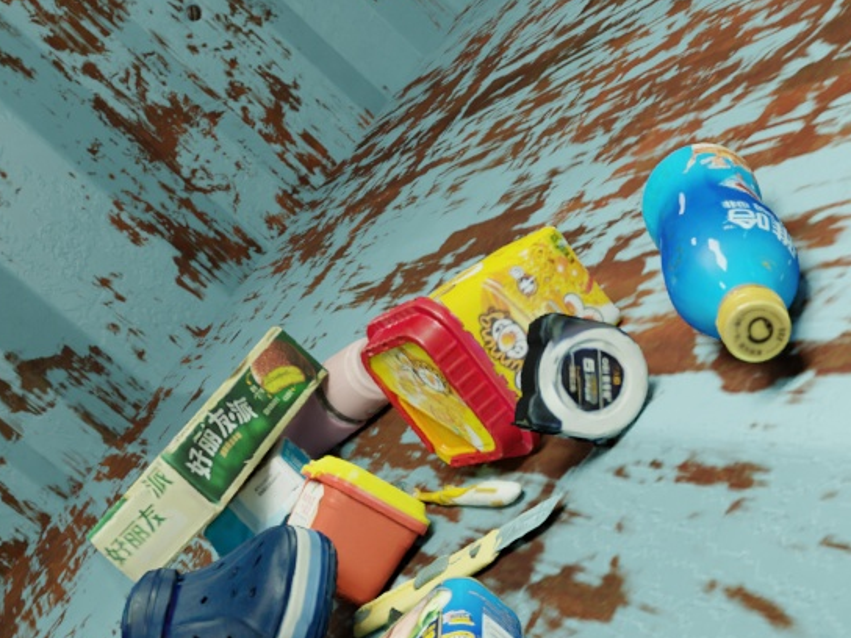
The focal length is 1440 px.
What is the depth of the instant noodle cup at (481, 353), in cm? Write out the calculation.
Edge pixels: (408, 424), (597, 283)
Actual size ≈ 14.7 cm
Size in the image = √((597 − 408)² + (424 − 283)²) = 236 px
Distance = focal length × actual size ÷ size in the image = 1440 × 14.7 ÷ 236 = 89.7 cm
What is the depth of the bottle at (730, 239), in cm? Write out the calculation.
Edge pixels: (690, 144), (761, 362)
Actual size ≈ 11.6 cm
Size in the image = √((761 − 690)² + (362 − 144)²) = 229 px
Distance = focal length × actual size ÷ size in the image = 1440 × 11.6 ÷ 229 = 72.9 cm
